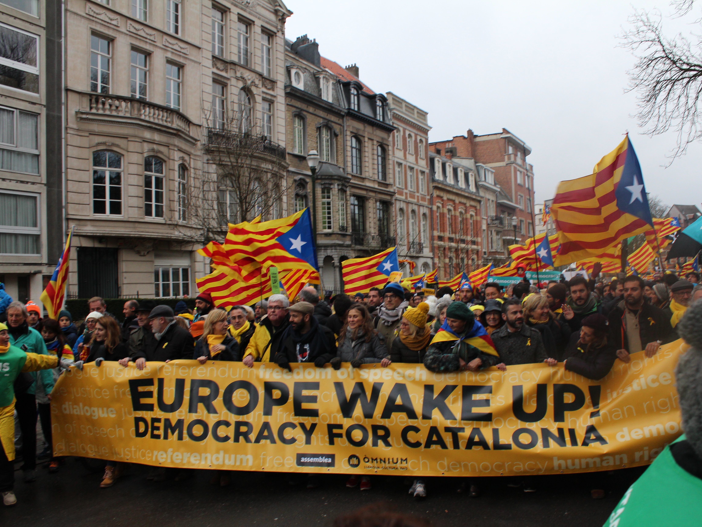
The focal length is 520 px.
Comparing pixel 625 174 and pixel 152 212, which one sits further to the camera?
pixel 152 212

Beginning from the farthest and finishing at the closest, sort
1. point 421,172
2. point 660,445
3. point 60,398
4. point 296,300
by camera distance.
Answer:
point 421,172 → point 296,300 → point 60,398 → point 660,445

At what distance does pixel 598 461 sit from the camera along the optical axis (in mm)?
4257

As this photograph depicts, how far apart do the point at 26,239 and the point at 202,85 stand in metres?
10.0

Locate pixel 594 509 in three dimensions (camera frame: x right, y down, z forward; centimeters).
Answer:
(195, 197, 414)

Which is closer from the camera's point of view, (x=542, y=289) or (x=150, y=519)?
(x=150, y=519)

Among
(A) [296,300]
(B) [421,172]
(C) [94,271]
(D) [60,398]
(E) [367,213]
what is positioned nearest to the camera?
(D) [60,398]

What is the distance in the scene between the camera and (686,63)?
9.91 metres

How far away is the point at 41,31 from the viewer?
59.3 ft

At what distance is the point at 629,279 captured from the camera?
214 inches

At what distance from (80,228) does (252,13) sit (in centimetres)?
1458

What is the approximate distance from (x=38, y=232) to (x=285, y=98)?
603 inches

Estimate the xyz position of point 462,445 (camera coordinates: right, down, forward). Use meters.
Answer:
(0.97, 1.59, 4.57)

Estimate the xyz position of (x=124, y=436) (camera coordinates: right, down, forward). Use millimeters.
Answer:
(-2315, 1769, 5432)

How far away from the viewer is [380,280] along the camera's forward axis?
12.2m

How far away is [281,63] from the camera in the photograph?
28674 millimetres

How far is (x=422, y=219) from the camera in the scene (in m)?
43.5

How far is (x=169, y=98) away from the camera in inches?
883

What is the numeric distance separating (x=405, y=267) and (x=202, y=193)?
69.1ft

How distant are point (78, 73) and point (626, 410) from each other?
20.7 metres

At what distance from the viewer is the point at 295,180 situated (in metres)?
28.5

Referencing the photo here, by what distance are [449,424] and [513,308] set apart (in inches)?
48.3
